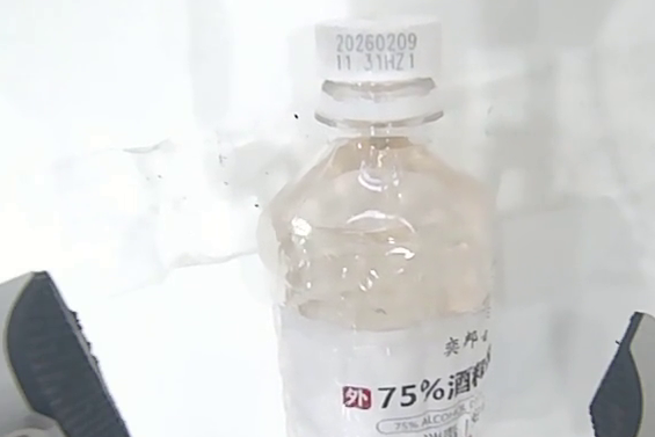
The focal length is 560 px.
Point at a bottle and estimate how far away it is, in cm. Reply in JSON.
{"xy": [381, 237], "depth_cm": 13.1}
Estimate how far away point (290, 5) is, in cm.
15.5
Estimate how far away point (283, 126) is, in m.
0.17
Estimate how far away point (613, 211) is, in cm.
18.0
